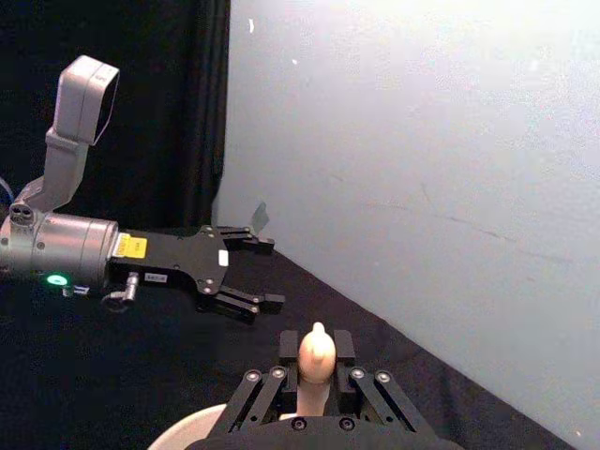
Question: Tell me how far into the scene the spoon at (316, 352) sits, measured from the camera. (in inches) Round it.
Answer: 6

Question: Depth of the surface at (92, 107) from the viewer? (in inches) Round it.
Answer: 8

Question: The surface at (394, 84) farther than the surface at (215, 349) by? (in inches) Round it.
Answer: 4

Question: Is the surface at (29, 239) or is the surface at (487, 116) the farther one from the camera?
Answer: surface at (487, 116)

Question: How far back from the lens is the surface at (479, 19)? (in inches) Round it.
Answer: 17

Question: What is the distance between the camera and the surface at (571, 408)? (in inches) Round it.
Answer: 15

